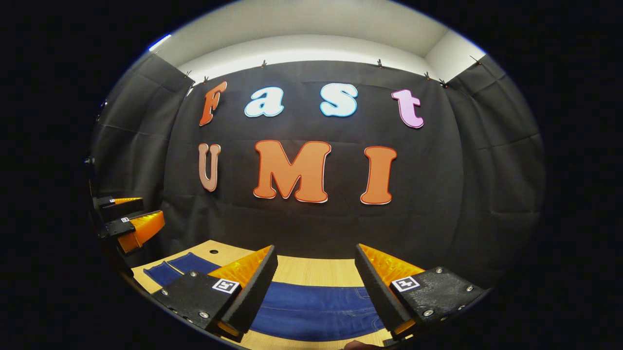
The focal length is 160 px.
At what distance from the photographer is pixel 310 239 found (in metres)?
0.745

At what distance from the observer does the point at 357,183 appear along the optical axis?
2.258 feet

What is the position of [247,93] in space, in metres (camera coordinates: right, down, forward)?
(-0.370, -0.557, 0.701)

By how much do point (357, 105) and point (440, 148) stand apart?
0.540m

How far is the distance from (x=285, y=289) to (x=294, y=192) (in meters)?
0.486

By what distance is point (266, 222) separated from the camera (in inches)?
29.36

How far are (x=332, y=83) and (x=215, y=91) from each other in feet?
2.425

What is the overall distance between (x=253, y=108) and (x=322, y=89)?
378 mm

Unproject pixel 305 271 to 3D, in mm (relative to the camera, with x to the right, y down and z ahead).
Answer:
(-35, 499, 622)

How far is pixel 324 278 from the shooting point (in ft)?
1.838

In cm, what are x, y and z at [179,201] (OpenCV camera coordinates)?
(-85.7, 15.8, 72.4)

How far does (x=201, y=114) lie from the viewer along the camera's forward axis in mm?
742

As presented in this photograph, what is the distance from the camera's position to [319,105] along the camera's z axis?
2.214ft

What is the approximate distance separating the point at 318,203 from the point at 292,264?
1.285ft

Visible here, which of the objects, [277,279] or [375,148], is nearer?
[277,279]

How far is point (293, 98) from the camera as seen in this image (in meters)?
0.683

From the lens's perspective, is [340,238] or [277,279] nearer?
[277,279]

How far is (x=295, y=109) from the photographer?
684mm

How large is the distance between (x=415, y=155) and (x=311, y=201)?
0.588m

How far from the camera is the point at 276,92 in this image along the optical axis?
69.4 cm
